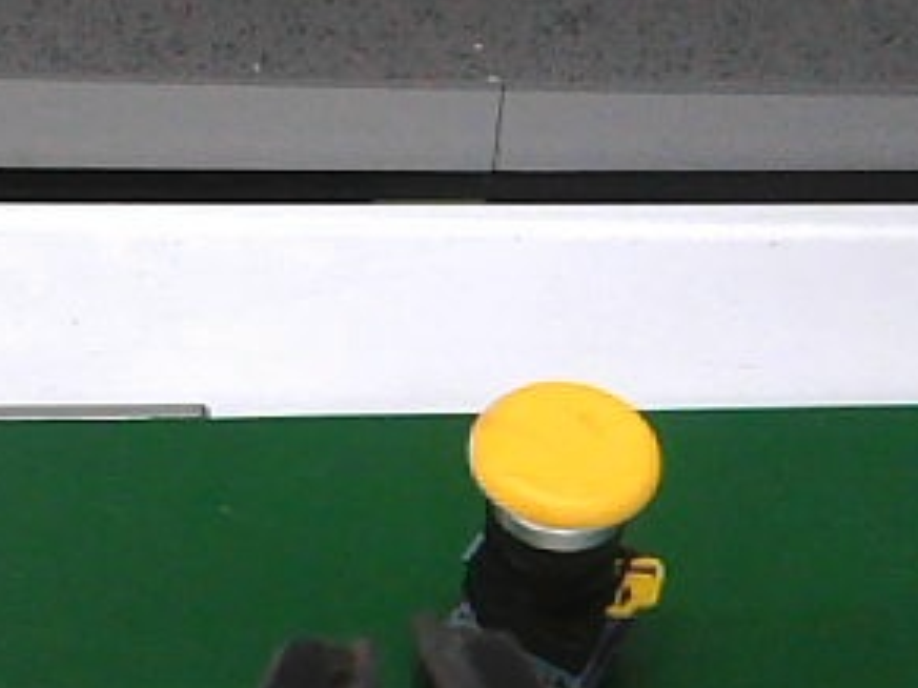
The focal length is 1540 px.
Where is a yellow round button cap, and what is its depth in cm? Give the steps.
Location: (563, 452)
Endpoints: (471, 456), (660, 456)
Size in the image = 660 - 471 = 189 px
True size ≈ 3.8 cm
Distance from the camera = focal length * true size / size in the image = 1540 * 3.8 / 189 = 31.0 cm
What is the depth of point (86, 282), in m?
0.552
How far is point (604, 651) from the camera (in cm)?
34.5
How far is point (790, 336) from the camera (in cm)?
54.6
